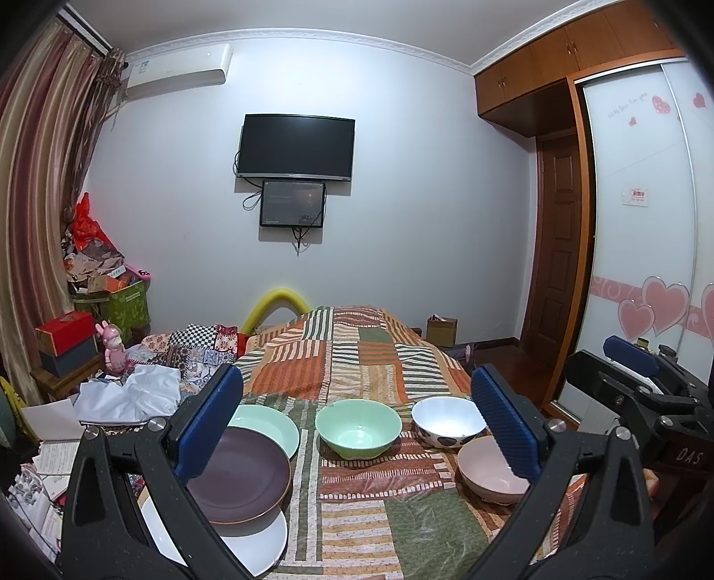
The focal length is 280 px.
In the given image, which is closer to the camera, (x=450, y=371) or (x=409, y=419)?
(x=409, y=419)

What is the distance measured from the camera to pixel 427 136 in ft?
5.825

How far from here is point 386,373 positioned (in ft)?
2.272

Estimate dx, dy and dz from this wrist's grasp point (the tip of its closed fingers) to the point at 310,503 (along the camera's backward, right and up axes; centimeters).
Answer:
(-15.0, -6.4, -25.5)

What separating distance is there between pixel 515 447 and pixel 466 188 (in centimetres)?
219.8

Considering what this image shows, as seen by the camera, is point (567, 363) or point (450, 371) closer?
point (567, 363)

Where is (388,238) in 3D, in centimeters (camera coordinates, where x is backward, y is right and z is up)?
(-186.7, 20.9, 34.7)

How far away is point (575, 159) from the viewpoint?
1534 millimetres

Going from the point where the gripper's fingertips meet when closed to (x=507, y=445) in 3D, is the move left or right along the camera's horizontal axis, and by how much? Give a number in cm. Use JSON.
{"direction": "right", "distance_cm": 5.1}

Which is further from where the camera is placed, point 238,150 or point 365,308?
point 238,150

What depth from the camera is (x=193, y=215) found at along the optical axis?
1.524 metres

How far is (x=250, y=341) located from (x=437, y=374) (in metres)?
0.754

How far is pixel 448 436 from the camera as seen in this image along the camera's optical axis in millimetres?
381

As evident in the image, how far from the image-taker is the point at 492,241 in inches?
82.26

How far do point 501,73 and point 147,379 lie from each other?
281.0cm

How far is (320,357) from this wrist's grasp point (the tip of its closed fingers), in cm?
63.2

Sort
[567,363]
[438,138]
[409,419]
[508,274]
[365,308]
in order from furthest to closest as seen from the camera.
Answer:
[508,274]
[438,138]
[365,308]
[409,419]
[567,363]

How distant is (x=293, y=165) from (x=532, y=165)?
2164 mm

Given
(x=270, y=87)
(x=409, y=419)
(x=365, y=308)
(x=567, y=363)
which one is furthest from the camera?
(x=270, y=87)

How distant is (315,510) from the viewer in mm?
270

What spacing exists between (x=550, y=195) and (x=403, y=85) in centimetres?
155.6

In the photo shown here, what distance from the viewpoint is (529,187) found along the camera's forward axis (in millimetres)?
2093

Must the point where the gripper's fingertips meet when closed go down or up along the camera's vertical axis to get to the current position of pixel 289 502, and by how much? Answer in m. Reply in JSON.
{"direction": "down", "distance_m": 0.257}

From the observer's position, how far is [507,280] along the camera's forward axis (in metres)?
2.217

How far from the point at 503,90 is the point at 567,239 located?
129.3cm

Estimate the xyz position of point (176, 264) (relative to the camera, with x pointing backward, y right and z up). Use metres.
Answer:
(-1.556, -1.220, 0.162)

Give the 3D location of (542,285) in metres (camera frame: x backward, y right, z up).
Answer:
(-2.030, 1.638, 0.026)
